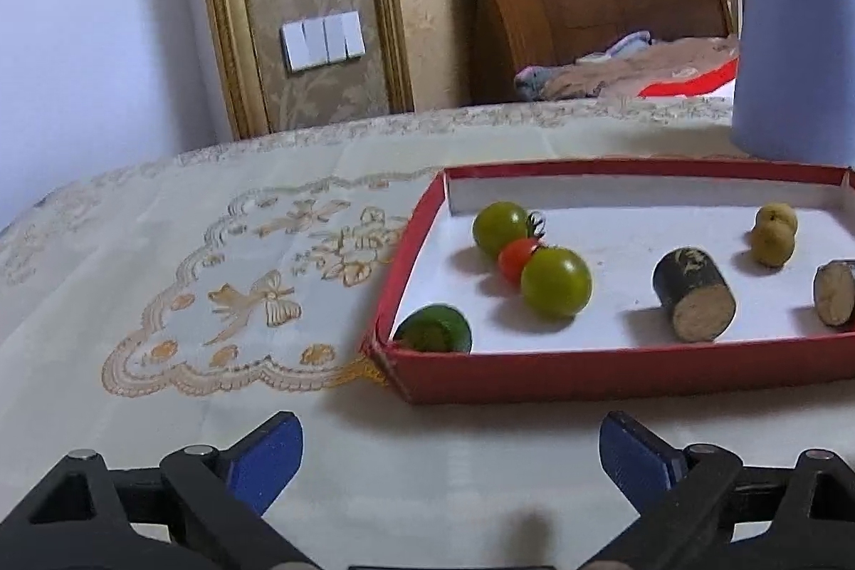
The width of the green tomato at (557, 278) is 35 mm.
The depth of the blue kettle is 389 mm.
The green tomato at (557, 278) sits 250 mm from the camera.
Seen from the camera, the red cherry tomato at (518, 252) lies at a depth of 279 mm.
